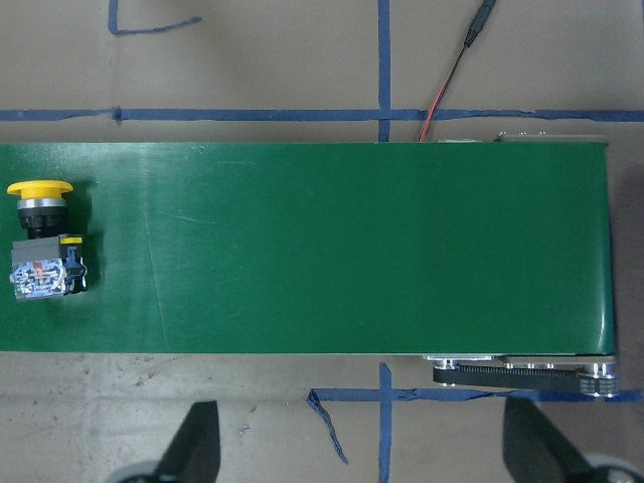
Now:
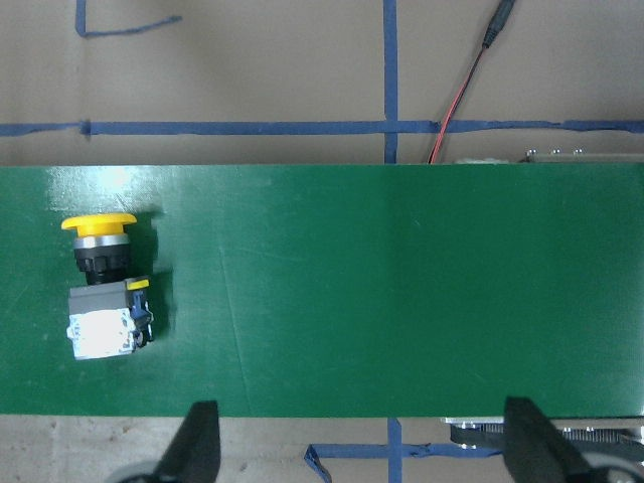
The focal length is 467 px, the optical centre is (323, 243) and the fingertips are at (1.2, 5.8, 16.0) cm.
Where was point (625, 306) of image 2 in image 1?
[584, 262]
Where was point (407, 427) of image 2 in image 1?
[396, 374]
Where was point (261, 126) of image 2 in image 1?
[270, 113]
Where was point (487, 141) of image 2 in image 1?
[468, 127]
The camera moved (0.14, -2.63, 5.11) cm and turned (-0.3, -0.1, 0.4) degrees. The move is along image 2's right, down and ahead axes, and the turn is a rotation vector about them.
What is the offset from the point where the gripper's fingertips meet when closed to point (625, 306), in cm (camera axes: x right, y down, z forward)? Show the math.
Same point in image 1: (584, 262)
Lens distortion: small
Corrected for the turn = (584, 262) rotated by (0.3, 0.1, -0.4) degrees = (585, 258)
Disparity in y = 258 - 306 = -48 px
Pixels from centre = 258 - 243 = 15 px
Depth = (focal length * move down - pixels from centre * move ahead) / disparity = (467 * (-2.63) - 15 * 5.11) / (-48) = (-1228.21 - 76.65) / (-48) = -1304.86 / (-48) = 27.2 cm
Right of the camera = (x - centre x) * depth / focal length = (625 - 323) * 27.2 / 467 = 17.6 cm
Down from the camera = (y - centre y) * depth / focal length = (306 - 243) * 27.2 / 467 = 3.7 cm
Offset = (right, down, depth) - fingertips = (17.6, 3.7, 27.2) - (1.2, 5.8, 16.0) = (16.4, -2.1, 11.2) cm
Would the fingertips close on that exact spot? no
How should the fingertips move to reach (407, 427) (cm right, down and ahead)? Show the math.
Same point in image 1: (396, 374)
Lens distortion: small
Corrected for the turn = (396, 374) rotated by (0.3, 0.1, -0.4) degrees = (398, 371)
Disparity in y = 371 - 427 = -56 px
Pixels from centre = 371 - 243 = 128 px
Depth = (focal length * move down - pixels from centre * move ahead) / disparity = (467 * (-2.63) - 128 * 5.11) / (-56) = (-1228.21 - 654.08) / (-56) = -1882.29 / (-56) = 33.6 cm
Right of the camera = (x - centre x) * depth / focal length = (407 - 323) * 33.6 / 467 = 6.0 cm
Down from the camera = (y - centre y) * depth / focal length = (427 - 243) * 33.6 / 467 = 13.2 cm
Offset = (right, down, depth) - fingertips = (6.0, 13.2, 33.6) - (1.2, 5.8, 16.0) = (4.8, 7.4, 17.6) cm
Would the fingertips close on that exact spot? no
